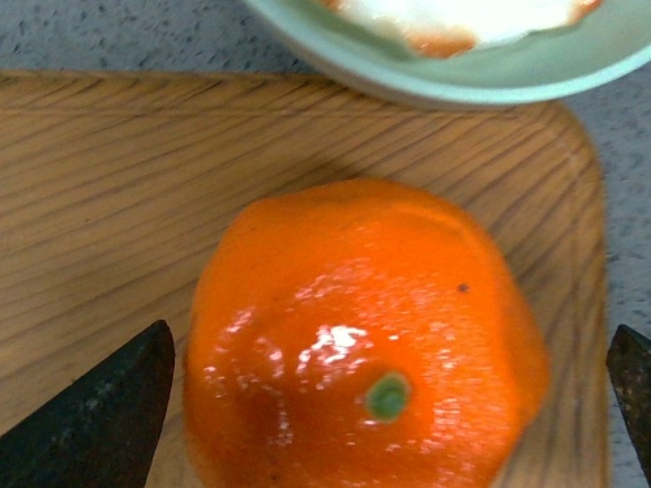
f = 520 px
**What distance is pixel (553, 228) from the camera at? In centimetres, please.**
14.5 cm

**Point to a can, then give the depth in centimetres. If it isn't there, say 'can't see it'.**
can't see it

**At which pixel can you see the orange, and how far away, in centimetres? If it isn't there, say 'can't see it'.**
(367, 364), 8.1 cm

